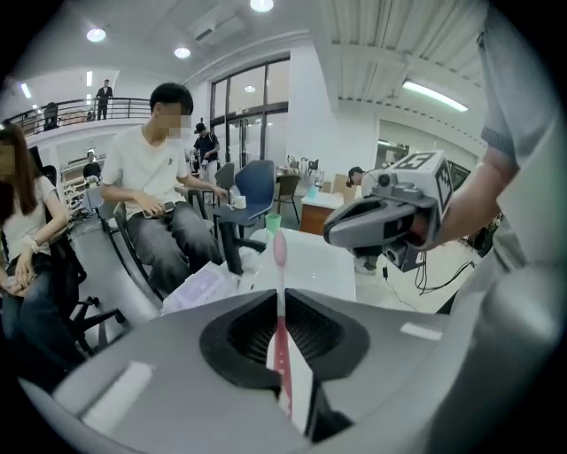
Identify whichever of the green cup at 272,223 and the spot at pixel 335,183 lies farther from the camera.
Looks like the spot at pixel 335,183.
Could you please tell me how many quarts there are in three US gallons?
There are 12 quarts in three US gallons.
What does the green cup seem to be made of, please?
Probably plastic.
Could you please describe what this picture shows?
A fisheye view of a bright indoor workspace shows a gripper in the foreground holding a slim pink and white item, with people seated nearby and an arm holding a grey handheld device on the right.
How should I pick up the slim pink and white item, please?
Gently, by its narrow middle.
